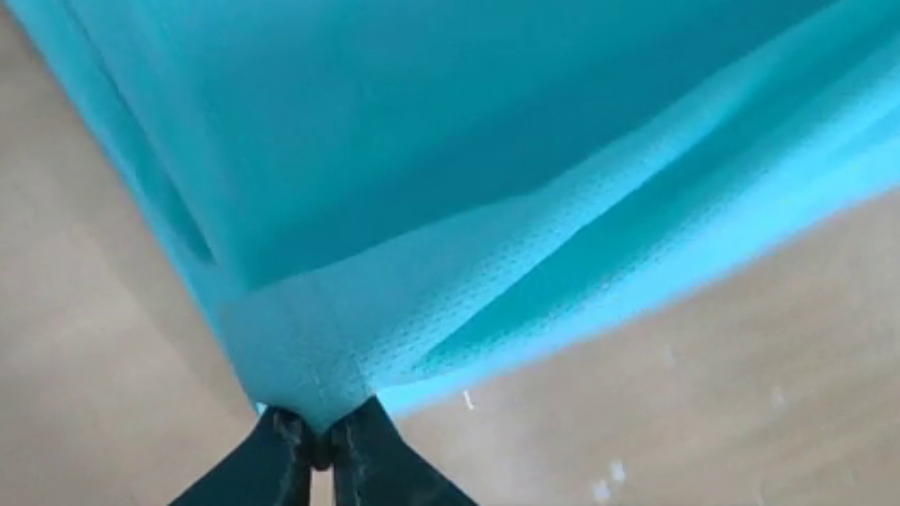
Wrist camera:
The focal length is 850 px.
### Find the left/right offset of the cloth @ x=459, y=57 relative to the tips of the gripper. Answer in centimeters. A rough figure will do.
Right 3 cm

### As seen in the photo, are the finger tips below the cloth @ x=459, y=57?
Yes

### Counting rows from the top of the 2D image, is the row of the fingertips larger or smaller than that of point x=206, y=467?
Smaller

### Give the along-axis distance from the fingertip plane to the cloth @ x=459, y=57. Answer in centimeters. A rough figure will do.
About 11 cm

